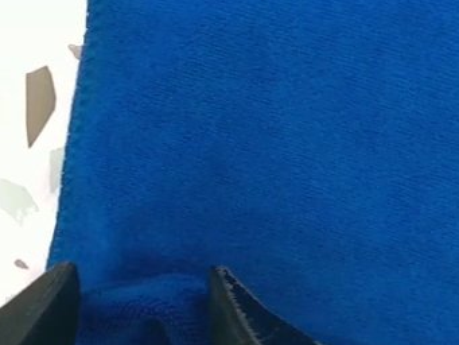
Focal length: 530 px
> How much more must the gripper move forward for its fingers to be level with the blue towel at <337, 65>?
4.5 cm
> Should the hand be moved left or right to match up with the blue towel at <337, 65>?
right
